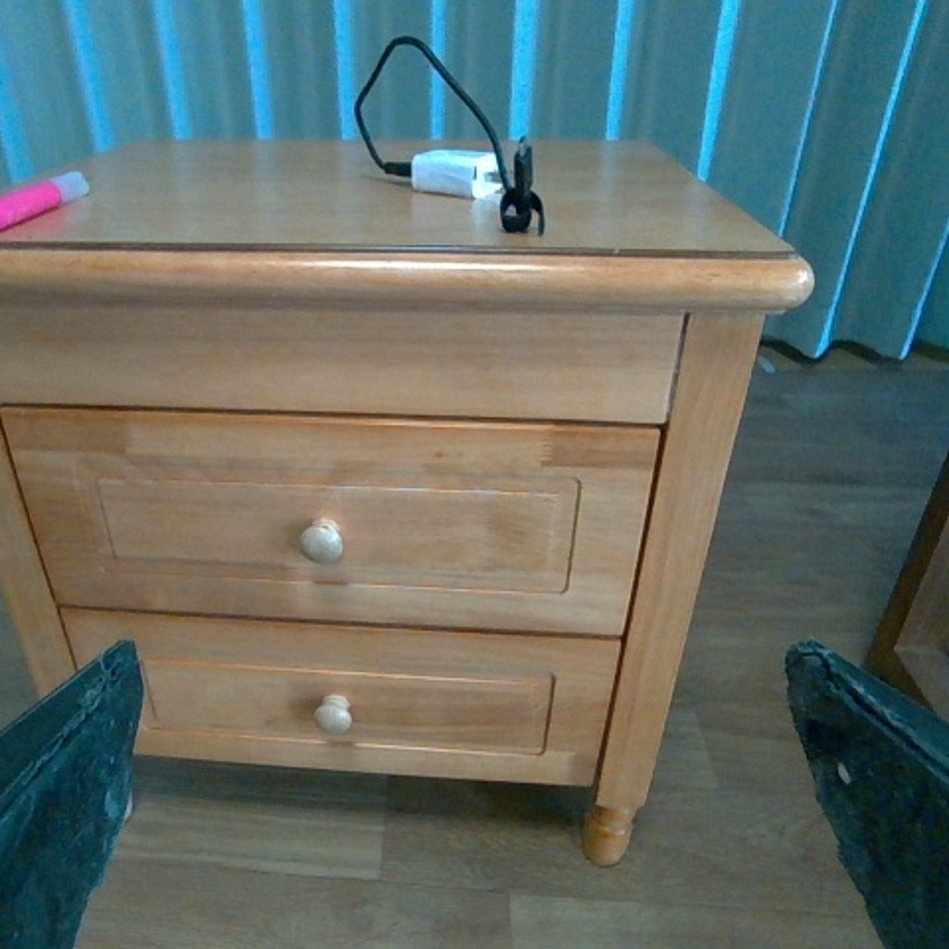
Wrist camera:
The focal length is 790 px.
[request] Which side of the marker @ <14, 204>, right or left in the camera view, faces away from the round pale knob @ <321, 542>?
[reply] left
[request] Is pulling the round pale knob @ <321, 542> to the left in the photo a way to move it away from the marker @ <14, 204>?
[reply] no
